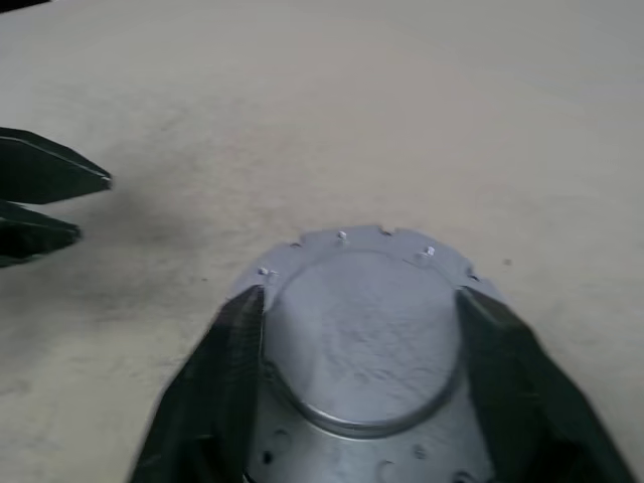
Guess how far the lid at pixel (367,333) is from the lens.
9.9 centimeters

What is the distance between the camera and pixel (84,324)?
14.8 centimeters

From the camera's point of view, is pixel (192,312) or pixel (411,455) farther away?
pixel (192,312)

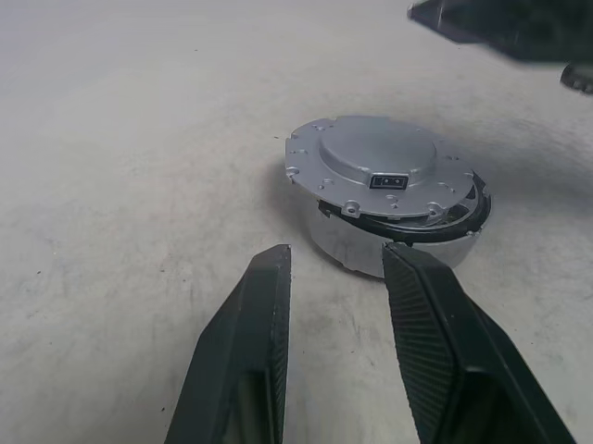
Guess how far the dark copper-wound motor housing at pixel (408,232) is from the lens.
14.5 centimeters

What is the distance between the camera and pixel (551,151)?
25.5 centimeters

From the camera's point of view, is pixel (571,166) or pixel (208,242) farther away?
pixel (571,166)

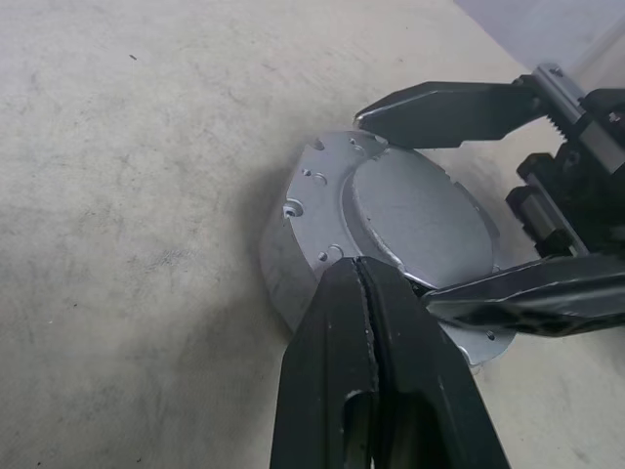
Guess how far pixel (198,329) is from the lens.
10.9 centimeters

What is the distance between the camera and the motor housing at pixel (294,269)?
10.8 centimeters

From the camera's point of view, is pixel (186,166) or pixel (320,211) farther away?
pixel (186,166)

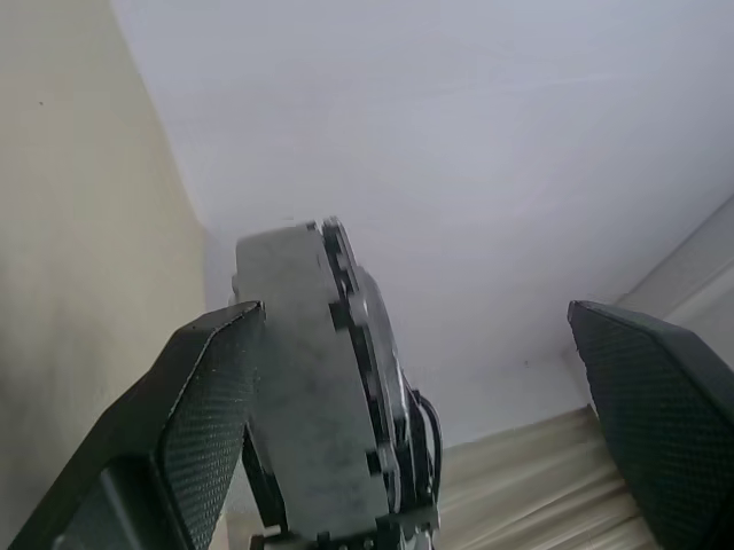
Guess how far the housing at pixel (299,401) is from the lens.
10.5 centimeters

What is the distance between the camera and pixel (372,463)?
10.9 centimeters

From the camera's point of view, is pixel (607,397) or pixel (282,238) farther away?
pixel (282,238)

